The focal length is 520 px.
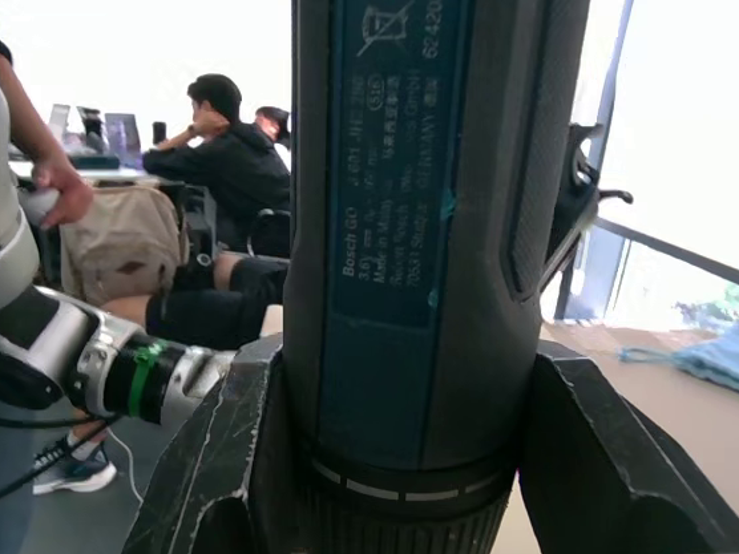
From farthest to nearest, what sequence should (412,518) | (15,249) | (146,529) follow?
(15,249) > (412,518) > (146,529)

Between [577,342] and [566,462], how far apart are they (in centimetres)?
71.3

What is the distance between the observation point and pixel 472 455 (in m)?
0.074

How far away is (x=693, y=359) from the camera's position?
0.670m

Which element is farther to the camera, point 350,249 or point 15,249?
point 15,249

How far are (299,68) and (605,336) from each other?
2.576 ft

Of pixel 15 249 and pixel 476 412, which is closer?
pixel 476 412

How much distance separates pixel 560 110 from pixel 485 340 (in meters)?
0.029

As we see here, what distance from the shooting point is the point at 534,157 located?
62 millimetres

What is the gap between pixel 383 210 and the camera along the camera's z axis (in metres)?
0.062

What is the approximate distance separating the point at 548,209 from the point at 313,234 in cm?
2.9

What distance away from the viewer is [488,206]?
2.41 inches

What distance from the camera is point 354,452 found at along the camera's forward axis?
74 millimetres

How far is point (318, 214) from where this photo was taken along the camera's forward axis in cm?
6.5

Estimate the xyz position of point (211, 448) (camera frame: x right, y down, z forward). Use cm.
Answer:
(-1.9, 2.1, 6.3)

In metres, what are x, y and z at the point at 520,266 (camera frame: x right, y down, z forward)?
(0.019, -0.001, 0.065)

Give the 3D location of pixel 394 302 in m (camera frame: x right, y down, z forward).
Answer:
(0.003, 0.003, 0.065)

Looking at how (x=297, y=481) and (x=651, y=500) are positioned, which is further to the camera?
(x=297, y=481)

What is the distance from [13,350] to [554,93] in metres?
0.365

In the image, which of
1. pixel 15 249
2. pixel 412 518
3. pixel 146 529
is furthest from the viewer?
pixel 15 249

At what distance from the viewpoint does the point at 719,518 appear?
5.6 cm

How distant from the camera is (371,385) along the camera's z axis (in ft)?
0.228
